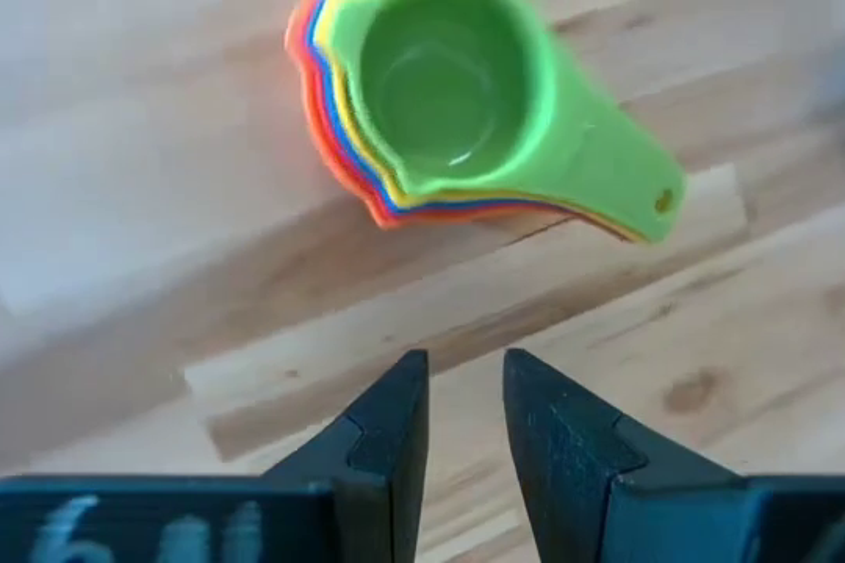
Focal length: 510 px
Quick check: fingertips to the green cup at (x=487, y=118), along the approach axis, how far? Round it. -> 0.09 meters.
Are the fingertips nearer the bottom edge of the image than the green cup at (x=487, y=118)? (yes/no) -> Yes.
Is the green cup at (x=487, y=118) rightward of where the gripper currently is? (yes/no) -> Yes.
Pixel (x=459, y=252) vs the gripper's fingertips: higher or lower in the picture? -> Higher.
